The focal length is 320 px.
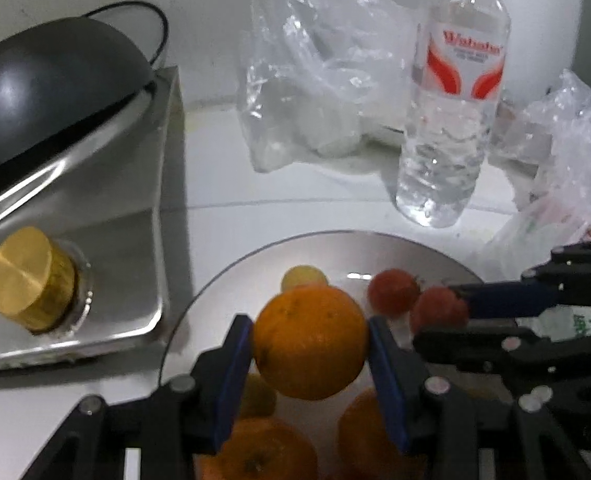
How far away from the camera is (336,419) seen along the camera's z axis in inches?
5.19

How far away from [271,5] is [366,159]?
182mm

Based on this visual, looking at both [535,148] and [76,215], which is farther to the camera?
[535,148]

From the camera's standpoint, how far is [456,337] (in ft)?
0.371

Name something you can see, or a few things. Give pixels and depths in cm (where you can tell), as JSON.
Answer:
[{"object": "white plate", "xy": [216, 284], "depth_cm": 16.3}, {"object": "brass knob", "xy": [31, 286]}, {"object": "dark wok", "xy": [33, 86]}, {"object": "water bottle", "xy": [453, 81]}]

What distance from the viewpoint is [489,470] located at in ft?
0.308

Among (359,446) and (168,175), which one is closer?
(359,446)

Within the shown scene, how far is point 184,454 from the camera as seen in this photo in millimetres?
55

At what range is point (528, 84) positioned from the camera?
0.566 meters

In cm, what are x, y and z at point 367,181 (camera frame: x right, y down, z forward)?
(6.7, -5.5, 29.1)

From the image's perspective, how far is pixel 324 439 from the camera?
12.4 cm

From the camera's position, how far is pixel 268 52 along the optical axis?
239mm

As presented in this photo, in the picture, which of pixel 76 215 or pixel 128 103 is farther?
pixel 128 103

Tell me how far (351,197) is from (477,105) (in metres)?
0.133

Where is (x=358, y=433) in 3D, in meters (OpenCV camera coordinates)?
(0.022, 0.070, 0.098)

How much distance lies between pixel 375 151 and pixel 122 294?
0.938ft

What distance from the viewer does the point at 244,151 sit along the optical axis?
338mm

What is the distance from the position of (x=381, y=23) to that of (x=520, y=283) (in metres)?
0.193
